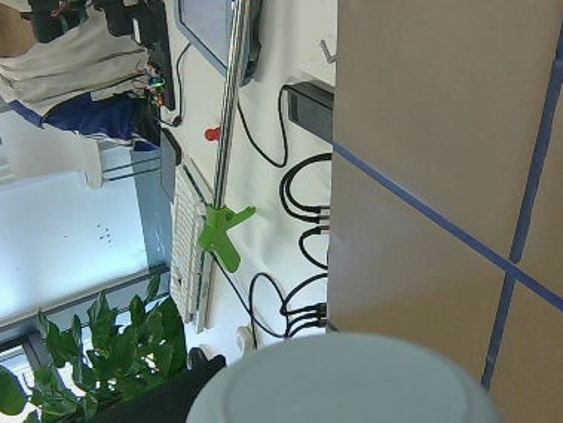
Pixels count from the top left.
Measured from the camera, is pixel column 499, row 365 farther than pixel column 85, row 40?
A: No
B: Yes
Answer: A
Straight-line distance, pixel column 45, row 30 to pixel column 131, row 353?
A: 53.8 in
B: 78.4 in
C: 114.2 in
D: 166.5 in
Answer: B
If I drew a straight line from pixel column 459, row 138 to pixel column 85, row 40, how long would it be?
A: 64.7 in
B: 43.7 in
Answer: B
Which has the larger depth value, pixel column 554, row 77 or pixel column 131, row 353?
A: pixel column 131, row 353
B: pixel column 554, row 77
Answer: A
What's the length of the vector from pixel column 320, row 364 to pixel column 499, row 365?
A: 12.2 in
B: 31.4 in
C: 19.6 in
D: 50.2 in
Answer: C
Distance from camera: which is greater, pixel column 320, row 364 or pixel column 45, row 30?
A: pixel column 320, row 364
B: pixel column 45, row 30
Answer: B
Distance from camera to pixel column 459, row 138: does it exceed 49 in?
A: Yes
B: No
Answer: B
